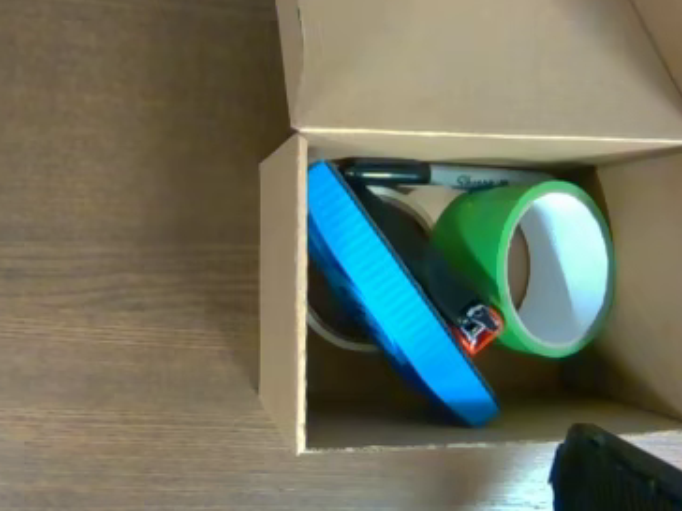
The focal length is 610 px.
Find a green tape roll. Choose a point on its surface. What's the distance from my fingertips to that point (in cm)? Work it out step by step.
Where the fingertips would meet: pixel (260, 454), depth ≈ 9.5 cm
Green tape roll: pixel (553, 324), depth ≈ 32.8 cm
Ahead = object depth - fingertip depth = 32.8 - 9.5 = 23.3 cm
Right of the fingertips ≈ 15.7 cm
Down from the fingertips ≈ 1.3 cm
Total distance = √(ahead² + right² + down²) = √(23.3² + 15.7² + 1.3²) = 28.1 cm
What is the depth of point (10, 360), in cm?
32.8
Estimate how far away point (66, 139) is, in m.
0.334
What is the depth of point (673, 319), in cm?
28.9
